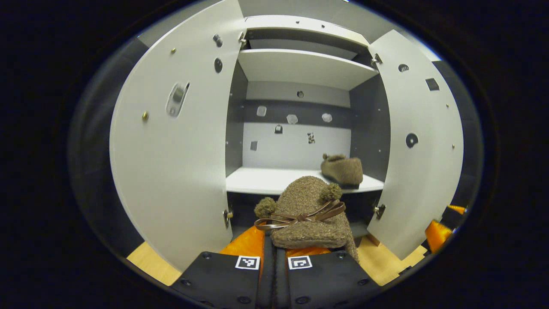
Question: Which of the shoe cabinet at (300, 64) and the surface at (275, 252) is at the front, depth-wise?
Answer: The surface at (275, 252)

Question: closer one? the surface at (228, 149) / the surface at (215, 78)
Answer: The surface at (215, 78)

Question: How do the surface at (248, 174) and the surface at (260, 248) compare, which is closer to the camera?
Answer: The surface at (260, 248)

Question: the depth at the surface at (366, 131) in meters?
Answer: 0.439 meters

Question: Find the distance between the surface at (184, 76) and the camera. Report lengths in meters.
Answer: 0.118 meters

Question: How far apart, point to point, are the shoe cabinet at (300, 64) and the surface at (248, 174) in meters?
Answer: 0.480 meters

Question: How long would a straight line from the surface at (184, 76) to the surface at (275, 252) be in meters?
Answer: 0.231 meters

